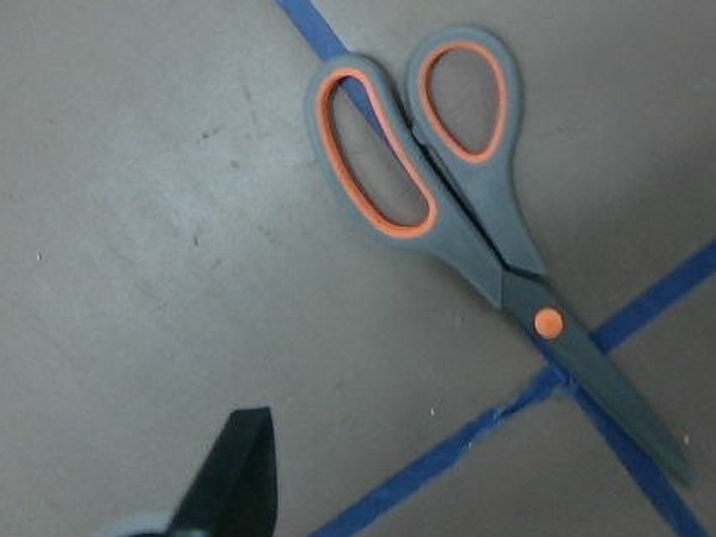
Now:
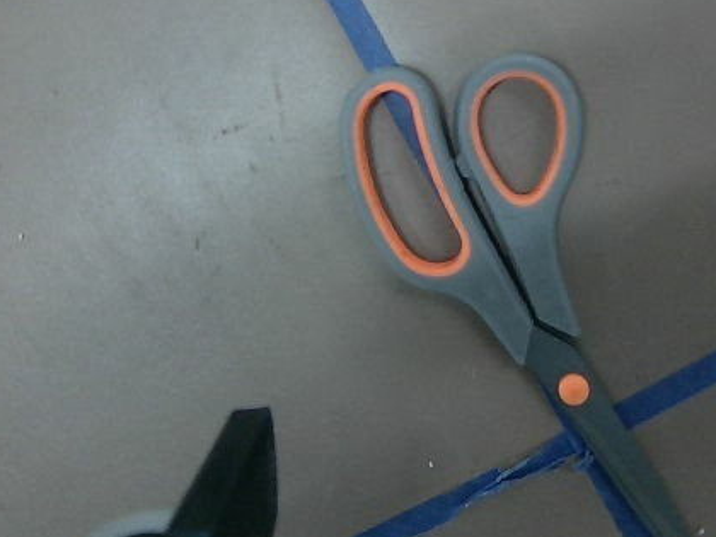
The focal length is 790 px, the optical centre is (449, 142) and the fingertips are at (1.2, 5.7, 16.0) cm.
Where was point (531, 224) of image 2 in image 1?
[487, 178]
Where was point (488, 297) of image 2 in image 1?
[459, 250]
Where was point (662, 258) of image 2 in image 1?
[611, 193]
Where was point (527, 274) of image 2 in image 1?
[490, 224]
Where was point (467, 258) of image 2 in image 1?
[435, 217]
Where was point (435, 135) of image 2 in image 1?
[390, 110]
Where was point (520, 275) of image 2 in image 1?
[485, 225]
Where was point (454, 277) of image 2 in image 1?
[426, 236]
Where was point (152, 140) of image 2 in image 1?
[143, 152]
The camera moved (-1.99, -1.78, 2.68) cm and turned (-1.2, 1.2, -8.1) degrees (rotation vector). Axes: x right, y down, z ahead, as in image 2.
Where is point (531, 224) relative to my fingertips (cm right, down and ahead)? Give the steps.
In image 1: (487, 178)
Lens distortion: small
With the camera's turn undone = (487, 178) rotated by (1.2, -1.2, 8.1) degrees = (466, 165)
Shift in x = 466 - 531 = -65 px
Pixels from centre = 466 - 449 = 17 px
Depth = (focal length * move right - pixels from centre * move ahead) / shift = (790 * (-1.99) - 17 * 2.68) / (-65) = (-1572.1 - 45.56) / (-65) = -1617.66 / (-65) = 24.9 cm
Right of the camera = (x - centre x) * depth / focal length = (531 - 449) * 24.9 / 790 = 2.6 cm
Down from the camera = (y - centre y) * depth / focal length = (224 - 142) * 24.9 / 790 = 2.6 cm
Offset = (right, down, depth) - fingertips = (2.6, 2.6, 24.9) - (1.2, 5.7, 16.0) = (1.4, -3.1, 8.9) cm
Between the fingers? no
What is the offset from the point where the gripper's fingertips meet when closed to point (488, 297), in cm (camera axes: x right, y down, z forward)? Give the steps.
In image 1: (459, 250)
Lens distortion: small
With the camera's turn undone = (459, 250) rotated by (1.2, -1.2, 8.1) degrees = (428, 232)
Shift in y = 232 - 297 = -65 px
Pixels from centre = 232 - 142 = 90 px
Depth = (focal length * move down - pixels from centre * move ahead) / shift = (790 * (-1.78) - 90 * 2.68) / (-65) = (-1406.2 - 241.2) / (-65) = -1647.4 / (-65) = 25.3 cm
Right of the camera = (x - centre x) * depth / focal length = (488 - 449) * 25.3 / 790 = 1.2 cm
Down from the camera = (y - centre y) * depth / focal length = (297 - 142) * 25.3 / 790 = 5.0 cm
Offset = (right, down, depth) - fingertips = (1.2, 5.0, 25.3) - (1.2, 5.7, 16.0) = (0.0, -0.7, 9.3) cm
Between the fingers? no
